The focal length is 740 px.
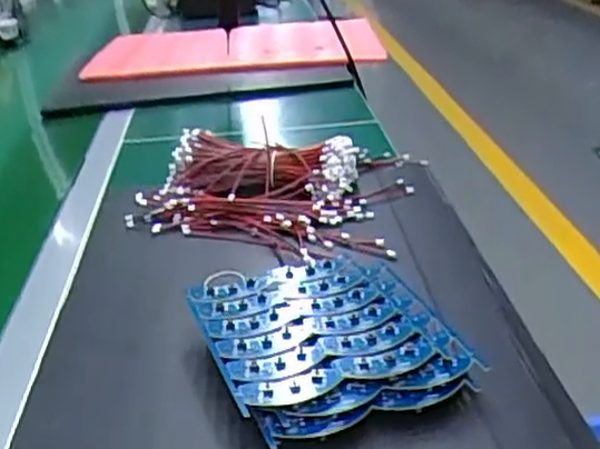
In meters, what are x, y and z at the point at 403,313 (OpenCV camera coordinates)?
(0.072, 0.063, 0.524)

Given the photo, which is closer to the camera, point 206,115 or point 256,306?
point 256,306

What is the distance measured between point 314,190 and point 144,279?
0.19m

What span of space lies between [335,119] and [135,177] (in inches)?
11.38

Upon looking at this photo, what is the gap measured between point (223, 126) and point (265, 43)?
182mm

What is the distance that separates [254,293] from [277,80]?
553 millimetres

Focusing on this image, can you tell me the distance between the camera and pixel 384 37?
1.09 metres

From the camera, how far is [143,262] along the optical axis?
66.8 centimetres

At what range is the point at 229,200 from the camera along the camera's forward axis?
73.2 centimetres

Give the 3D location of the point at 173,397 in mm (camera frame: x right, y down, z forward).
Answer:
(-87, 119, 506)

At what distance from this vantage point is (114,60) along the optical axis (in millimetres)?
1074

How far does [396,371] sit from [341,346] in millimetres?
43

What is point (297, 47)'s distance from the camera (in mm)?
1106

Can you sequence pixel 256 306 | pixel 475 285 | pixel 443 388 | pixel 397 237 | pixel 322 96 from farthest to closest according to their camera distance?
1. pixel 322 96
2. pixel 397 237
3. pixel 475 285
4. pixel 256 306
5. pixel 443 388

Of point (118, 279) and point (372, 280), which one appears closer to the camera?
point (372, 280)

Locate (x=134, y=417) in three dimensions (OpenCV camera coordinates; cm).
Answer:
(-10.9, 12.7, 48.4)

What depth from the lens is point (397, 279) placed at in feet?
1.89

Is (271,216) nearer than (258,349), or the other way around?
(258,349)

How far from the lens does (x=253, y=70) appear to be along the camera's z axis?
1011 millimetres

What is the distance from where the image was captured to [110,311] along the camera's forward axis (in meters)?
0.58

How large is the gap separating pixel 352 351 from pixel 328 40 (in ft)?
2.29

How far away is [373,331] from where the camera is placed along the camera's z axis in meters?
0.50

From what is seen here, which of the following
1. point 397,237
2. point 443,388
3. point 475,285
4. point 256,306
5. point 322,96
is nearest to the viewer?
point 443,388
